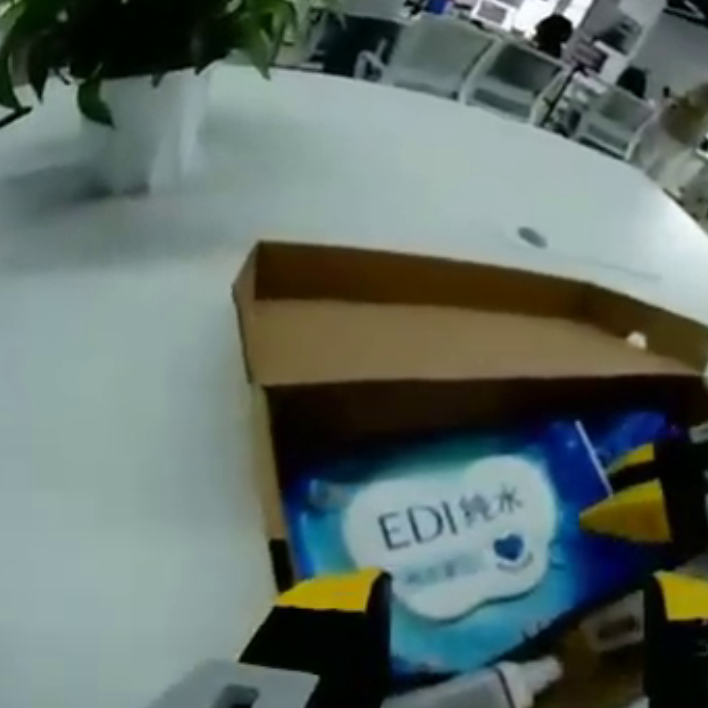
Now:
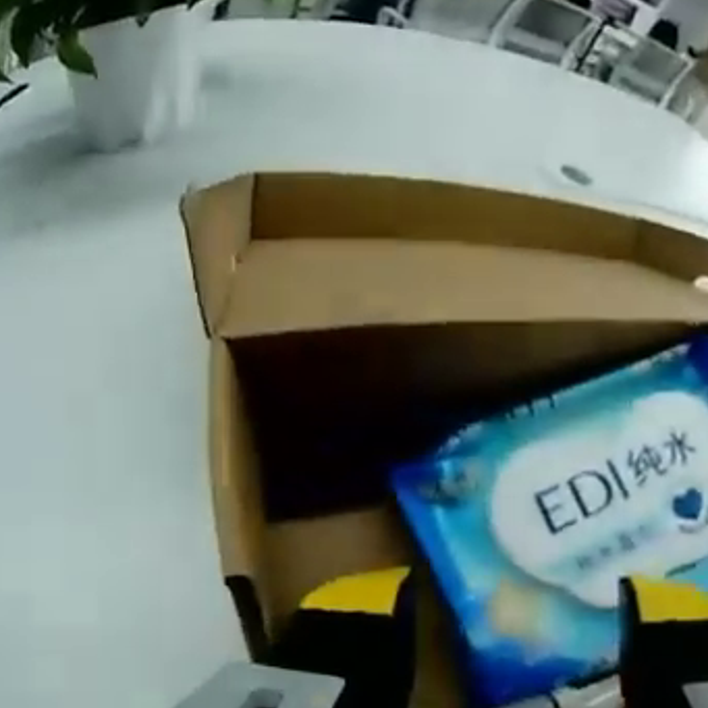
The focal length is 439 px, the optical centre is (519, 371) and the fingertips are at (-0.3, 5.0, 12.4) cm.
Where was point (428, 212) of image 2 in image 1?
[413, 280]
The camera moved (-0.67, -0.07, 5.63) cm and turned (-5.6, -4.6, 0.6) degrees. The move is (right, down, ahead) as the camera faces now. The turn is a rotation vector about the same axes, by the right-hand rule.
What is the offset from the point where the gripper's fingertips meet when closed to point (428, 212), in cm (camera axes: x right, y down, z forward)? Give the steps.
In image 1: (413, 280)
Lens distortion: too large to triangulate
Depth by eye ≈ 26.0 cm
Right of the camera ≈ -5.7 cm
Down from the camera ≈ -10.0 cm
Offset = (right, down, depth) − fingertips = (-5.7, -10.0, 26.0) − (-0.3, 5.0, 12.4) = (-5.4, -15.0, 13.6) cm
Would closing now pinch that exact spot? no
